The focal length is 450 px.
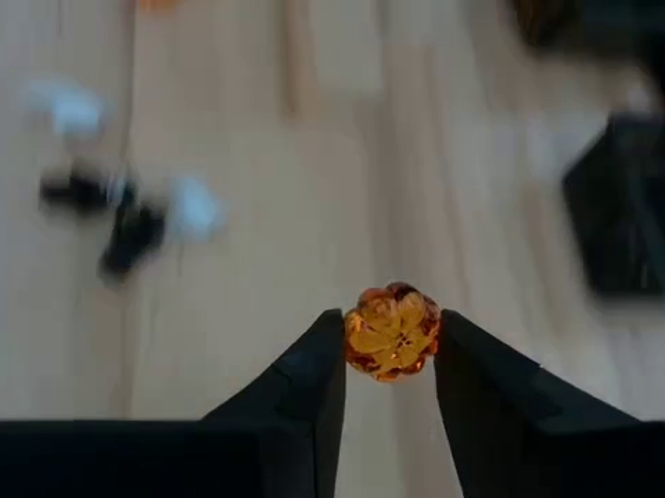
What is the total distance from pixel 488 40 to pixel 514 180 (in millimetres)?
105

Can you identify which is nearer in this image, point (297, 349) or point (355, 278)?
point (297, 349)

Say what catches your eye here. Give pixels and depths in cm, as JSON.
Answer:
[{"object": "round orange trinket", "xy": [391, 332], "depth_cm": 10.1}]

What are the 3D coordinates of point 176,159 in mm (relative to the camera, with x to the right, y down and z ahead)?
(-71, -41, 208)

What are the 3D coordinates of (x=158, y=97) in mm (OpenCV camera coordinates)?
(-82, -72, 214)

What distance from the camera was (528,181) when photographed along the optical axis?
0.908 feet

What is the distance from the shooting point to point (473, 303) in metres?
0.237

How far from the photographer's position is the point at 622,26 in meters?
0.287

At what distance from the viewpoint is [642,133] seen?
25.9cm

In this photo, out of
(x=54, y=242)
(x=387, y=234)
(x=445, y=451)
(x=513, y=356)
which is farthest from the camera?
(x=387, y=234)

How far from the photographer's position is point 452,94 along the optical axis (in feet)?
0.912

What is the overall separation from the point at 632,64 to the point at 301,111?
28.5 centimetres

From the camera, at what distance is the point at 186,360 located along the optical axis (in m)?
0.184

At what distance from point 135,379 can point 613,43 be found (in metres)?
0.362

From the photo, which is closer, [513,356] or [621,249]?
[513,356]

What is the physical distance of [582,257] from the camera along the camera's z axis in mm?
273

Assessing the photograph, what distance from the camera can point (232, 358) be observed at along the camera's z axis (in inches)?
7.46

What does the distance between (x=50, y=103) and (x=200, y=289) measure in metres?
0.104
